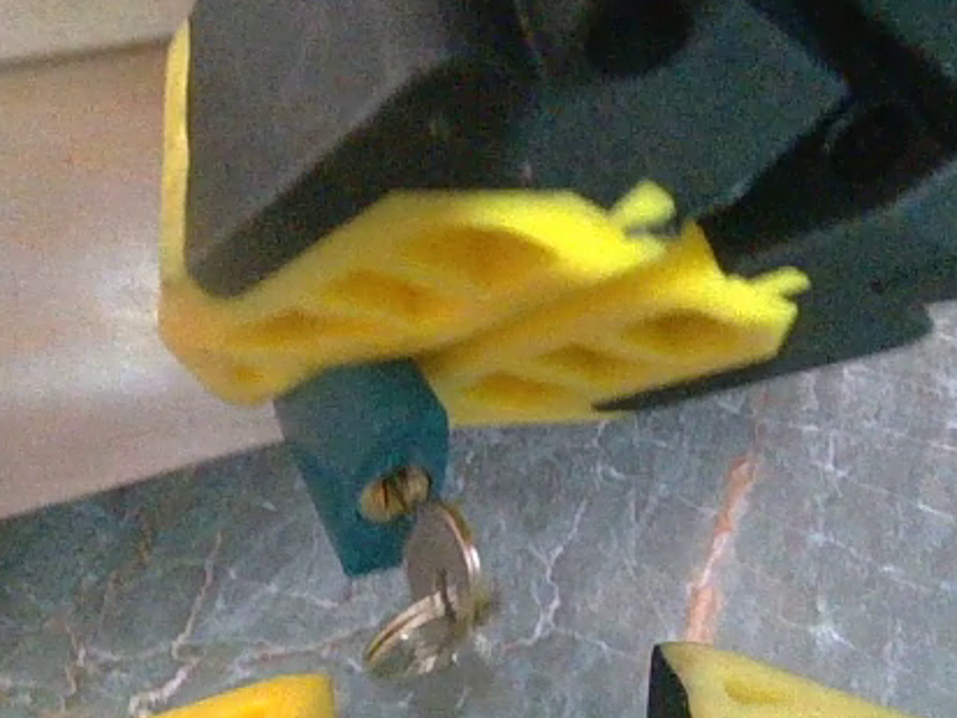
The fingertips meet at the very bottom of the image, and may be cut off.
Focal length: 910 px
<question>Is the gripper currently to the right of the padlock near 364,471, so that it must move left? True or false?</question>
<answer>True</answer>
